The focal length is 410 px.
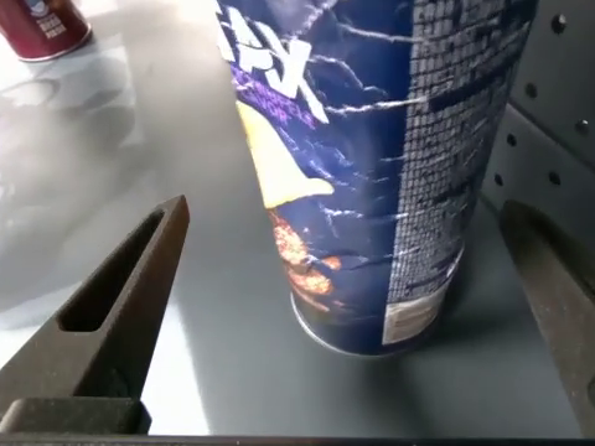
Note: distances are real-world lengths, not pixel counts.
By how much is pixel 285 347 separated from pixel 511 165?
4.88 inches

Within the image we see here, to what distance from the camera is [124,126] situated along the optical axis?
275 mm

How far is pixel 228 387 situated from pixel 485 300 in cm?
11.3

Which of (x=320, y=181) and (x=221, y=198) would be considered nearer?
(x=320, y=181)

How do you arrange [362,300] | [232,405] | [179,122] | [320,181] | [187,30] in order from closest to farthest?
[320,181] < [362,300] < [232,405] < [179,122] < [187,30]

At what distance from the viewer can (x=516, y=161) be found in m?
0.165

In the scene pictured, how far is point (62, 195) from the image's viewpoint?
0.804 ft

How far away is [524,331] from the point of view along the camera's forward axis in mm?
158

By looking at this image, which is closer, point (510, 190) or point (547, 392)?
point (547, 392)

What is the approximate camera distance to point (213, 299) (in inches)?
7.48

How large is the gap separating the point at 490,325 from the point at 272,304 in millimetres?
93

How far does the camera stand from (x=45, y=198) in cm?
24.5

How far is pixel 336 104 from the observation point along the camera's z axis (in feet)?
0.227

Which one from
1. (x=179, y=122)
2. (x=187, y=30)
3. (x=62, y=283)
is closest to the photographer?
(x=62, y=283)

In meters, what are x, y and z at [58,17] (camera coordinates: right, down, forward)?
(-0.190, -0.164, 0.330)

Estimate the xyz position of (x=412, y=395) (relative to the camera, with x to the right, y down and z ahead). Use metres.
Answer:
(0.044, 0.066, 0.152)

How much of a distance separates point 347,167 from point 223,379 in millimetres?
122

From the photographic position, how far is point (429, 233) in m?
0.096

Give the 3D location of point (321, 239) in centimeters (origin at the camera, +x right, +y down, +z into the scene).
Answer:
(0.6, 0.4, 10.6)

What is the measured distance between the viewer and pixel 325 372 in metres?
0.162

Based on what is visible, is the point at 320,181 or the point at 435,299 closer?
the point at 320,181

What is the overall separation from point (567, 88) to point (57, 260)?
24.0 centimetres

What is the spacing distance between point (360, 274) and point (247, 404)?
83 millimetres
